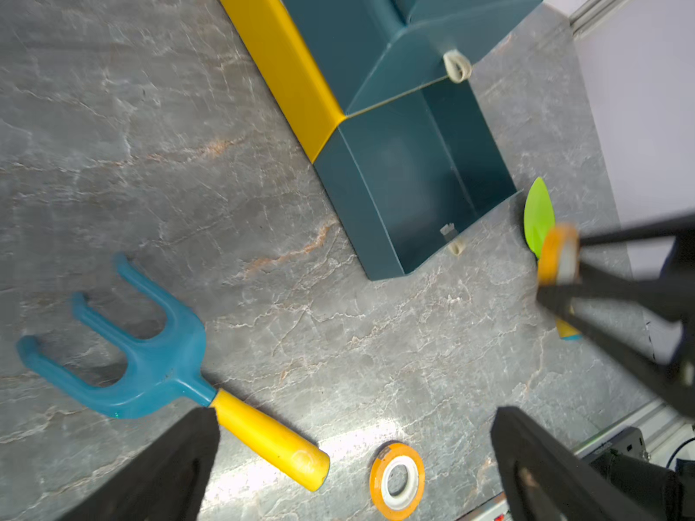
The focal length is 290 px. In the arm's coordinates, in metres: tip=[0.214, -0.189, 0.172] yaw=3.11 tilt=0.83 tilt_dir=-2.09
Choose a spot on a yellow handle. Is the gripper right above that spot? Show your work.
Yellow handle: pixel (275, 442)
Where the gripper would land: (258, 369)
Gap right in the picture: about 0.010 m
Gap up in the picture: about -0.045 m
Picture right, in the arm's axes = (cos(yaw), sin(yaw)) = (cos(3.11), sin(3.11)) = (-1.000, 0.032)
Picture up, in the arm's axes = (-sin(yaw), cos(yaw)) = (-0.032, -1.000)
Move = gap right * picture right + gap up * picture up = 0.010 * (-1.000, 0.032) + (-0.045) * (-0.032, -1.000) = (-0.009, 0.045) m
New position = tip + move = (0.214, -0.189) + (-0.009, 0.045) = (0.205, -0.144) m
Length of the move = sqrt((-0.009)^2 + 0.045^2) = 0.046 m
Lined up (within 0.02 m)? 0.046 >= 0.02, so no
